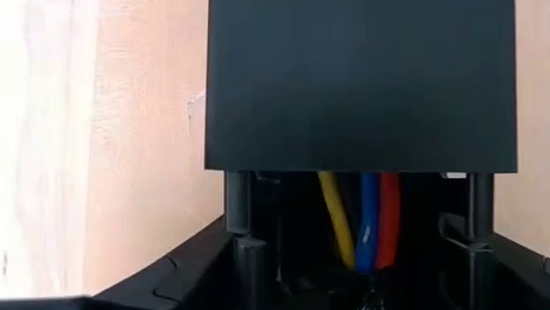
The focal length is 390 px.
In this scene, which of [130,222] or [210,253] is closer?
[210,253]

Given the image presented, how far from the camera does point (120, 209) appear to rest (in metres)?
0.11

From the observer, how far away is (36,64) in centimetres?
11.0

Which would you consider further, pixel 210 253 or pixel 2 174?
pixel 2 174

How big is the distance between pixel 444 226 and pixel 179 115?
0.07 m

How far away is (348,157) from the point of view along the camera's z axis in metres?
0.07

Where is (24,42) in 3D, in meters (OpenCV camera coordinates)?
(-0.067, -0.030, 0.110)

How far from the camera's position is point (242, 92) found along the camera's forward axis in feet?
0.23

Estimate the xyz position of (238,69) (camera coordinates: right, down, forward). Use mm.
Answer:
(-6, -15, 70)

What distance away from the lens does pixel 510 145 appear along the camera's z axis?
63 millimetres

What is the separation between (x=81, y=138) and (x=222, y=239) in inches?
2.10

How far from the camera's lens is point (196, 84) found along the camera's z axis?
0.345 ft

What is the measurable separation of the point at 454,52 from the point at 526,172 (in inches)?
1.93

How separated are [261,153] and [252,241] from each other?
0.02 metres

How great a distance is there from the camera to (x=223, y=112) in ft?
0.23

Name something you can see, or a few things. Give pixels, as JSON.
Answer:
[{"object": "cables", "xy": [370, 221]}]

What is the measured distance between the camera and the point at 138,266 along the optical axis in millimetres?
105
